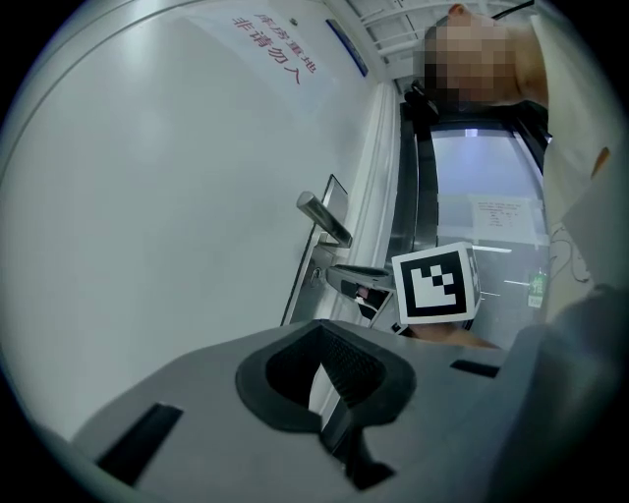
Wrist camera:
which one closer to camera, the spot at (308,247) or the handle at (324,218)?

The handle at (324,218)

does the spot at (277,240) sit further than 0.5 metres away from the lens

No

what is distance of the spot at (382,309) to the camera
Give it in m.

About 0.139 metres

